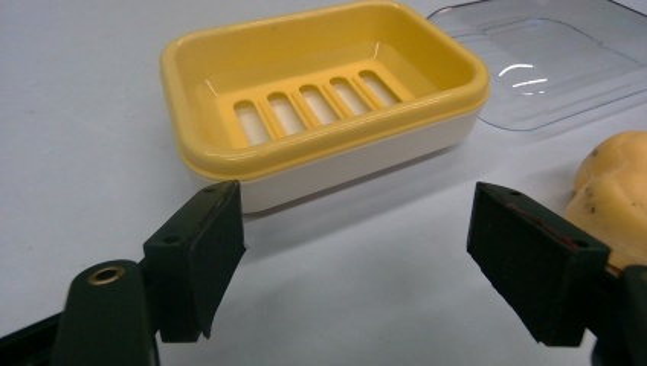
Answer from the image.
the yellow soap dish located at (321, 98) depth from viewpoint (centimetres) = 17.5
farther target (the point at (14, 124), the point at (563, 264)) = point at (14, 124)
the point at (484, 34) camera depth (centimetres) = 23.2
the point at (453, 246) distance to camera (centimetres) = 12.7
